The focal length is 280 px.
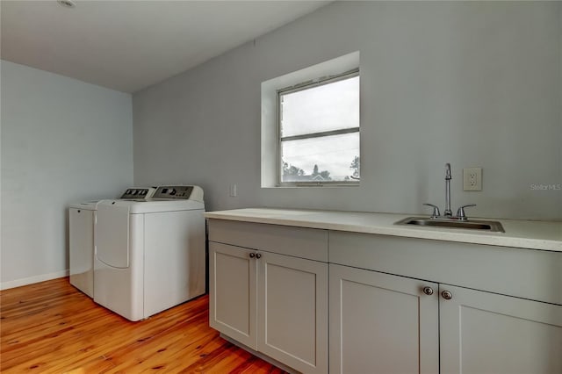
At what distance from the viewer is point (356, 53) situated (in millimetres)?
1850

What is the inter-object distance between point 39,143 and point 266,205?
2.64 m

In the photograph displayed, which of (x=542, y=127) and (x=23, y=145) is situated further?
(x=23, y=145)

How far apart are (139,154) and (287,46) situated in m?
2.53

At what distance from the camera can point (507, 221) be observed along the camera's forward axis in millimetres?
1309

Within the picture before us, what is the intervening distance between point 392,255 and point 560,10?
4.39 ft

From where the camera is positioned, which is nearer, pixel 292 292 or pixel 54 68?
pixel 292 292

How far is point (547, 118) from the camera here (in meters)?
1.28

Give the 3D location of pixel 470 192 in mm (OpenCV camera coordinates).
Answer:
(988, 30, 1459)

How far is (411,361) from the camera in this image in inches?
43.3

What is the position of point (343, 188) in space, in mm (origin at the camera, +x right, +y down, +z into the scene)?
(428, 9, 1904)

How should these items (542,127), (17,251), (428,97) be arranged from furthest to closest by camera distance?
(17,251)
(428,97)
(542,127)

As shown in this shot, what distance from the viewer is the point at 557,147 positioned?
1263mm

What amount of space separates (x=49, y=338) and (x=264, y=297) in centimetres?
158

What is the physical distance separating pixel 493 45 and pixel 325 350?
171 cm

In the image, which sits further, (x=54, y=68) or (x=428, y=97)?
(x=54, y=68)

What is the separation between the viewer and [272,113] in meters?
2.49

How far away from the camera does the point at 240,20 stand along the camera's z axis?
214 centimetres

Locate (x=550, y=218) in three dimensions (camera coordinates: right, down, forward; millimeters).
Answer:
(1232, 143, 1279)

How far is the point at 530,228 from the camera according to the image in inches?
42.7

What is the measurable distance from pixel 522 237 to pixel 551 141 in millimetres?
713

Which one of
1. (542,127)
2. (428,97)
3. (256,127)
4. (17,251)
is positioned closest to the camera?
(542,127)

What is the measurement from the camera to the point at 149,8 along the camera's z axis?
6.53ft
